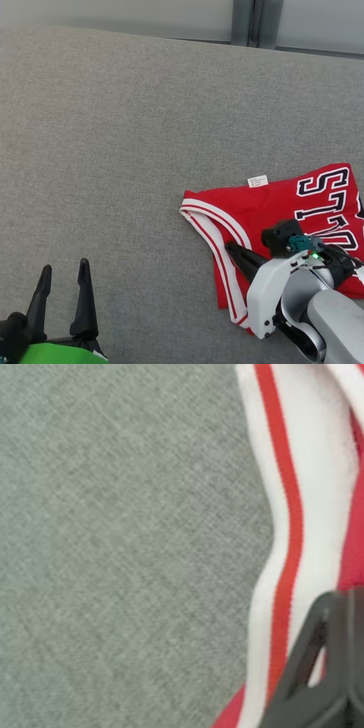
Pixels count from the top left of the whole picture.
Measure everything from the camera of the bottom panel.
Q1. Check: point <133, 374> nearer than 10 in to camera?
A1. Yes

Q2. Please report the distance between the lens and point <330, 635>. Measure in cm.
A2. 8.6

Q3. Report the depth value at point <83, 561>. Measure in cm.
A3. 16.5

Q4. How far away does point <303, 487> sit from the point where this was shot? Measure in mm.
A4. 119

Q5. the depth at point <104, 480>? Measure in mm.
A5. 174

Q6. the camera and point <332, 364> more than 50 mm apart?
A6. Yes

